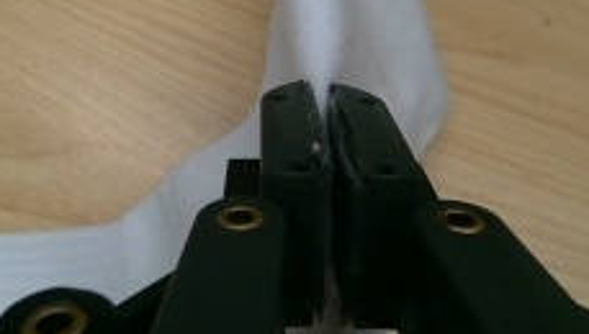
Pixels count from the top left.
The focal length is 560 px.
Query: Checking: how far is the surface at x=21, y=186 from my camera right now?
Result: 148 mm
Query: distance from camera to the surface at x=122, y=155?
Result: 156 mm
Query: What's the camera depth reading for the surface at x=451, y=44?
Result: 192 mm
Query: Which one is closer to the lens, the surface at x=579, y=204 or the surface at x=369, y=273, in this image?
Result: The surface at x=369, y=273
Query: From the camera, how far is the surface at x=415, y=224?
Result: 76 mm
